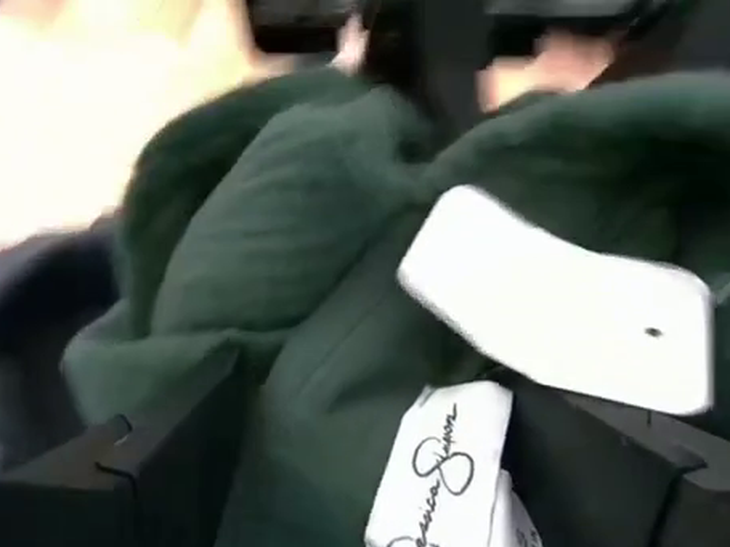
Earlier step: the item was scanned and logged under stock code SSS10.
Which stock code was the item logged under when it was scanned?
The item was logged under stock code SSS10.

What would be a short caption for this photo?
Dark green fabric with white tags near a gripper

What two moves in the plane perpendicular to the gripper's axis would put the TCP in line with the spot at column 440, row 482?
10 millimeters right / 4 millimeters down

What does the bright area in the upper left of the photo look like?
It is a blurry, overexposed pale surface with a warm yellowish tint.

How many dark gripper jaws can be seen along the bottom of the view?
Two dark gripper jaws can be seen, one on each side.

Is the green garment at column 320, row 433 left or right of the robot hand?
left

I'm trying to aim at the white label at column 559, row 315 — tell me the sideways and up/down shift.
31 millimeters right / 20 millimeters up

